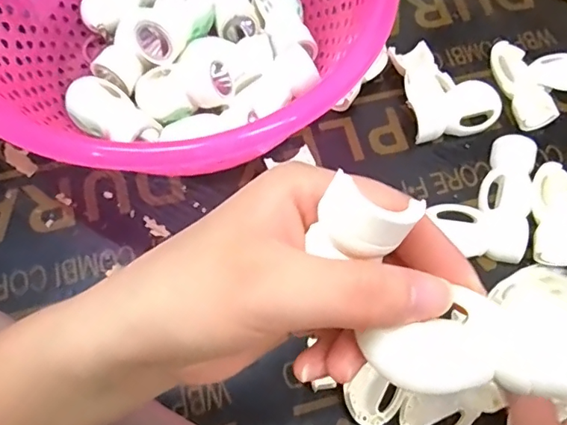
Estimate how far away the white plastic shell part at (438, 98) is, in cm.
36.4
